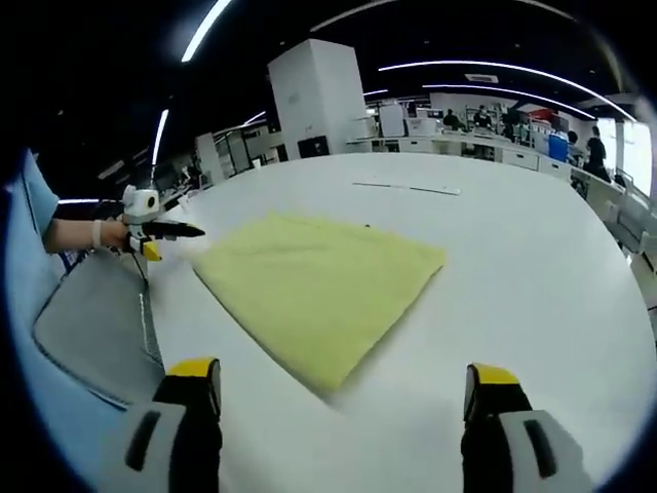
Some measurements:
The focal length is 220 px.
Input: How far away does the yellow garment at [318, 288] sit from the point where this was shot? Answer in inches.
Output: 9.0 inches.
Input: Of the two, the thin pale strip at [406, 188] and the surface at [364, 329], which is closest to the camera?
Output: The surface at [364, 329].
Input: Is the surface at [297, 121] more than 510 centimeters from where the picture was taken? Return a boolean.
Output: False
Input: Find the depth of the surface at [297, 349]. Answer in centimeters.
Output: 16.7 centimeters.
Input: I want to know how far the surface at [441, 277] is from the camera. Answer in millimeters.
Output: 212 millimeters.
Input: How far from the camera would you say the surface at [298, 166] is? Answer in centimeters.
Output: 107.3 centimeters.
